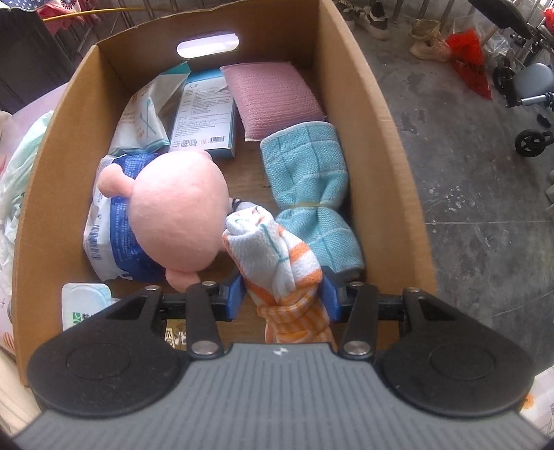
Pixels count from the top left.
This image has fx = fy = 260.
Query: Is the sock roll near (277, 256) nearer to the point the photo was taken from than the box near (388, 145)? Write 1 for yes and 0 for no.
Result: 1
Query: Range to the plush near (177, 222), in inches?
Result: 6.5
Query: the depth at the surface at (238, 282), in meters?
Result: 0.111
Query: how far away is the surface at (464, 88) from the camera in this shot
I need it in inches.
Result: 35.4
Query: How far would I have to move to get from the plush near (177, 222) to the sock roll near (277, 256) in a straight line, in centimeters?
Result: 8.9
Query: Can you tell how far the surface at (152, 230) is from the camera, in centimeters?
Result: 16.5
